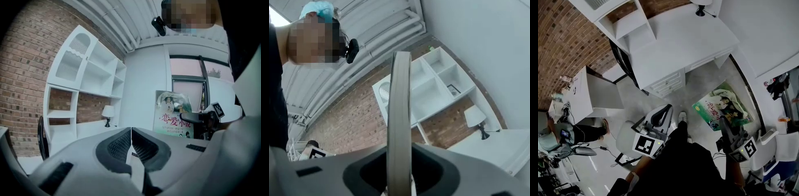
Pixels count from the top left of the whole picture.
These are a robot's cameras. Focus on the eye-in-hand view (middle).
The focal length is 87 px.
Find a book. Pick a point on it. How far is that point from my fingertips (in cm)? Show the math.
Where the fingertips would meet: at (396, 140), depth ≈ 10.7 cm
Book: at (401, 121), depth ≈ 7.7 cm
Forward = object depth - fingertip depth = 7.7 - 10.7 = -3.0 cm
Right of the fingertips ≈ 0.7 cm
Down from the fingertips ≈ -3.4 cm
Total distance = √(forward² + right² + down²) = √((-3.0)² + 0.7² + (-3.4)²) = 4.6 cm
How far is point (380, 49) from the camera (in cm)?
129.9
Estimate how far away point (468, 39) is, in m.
0.723
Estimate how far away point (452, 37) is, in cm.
97.4
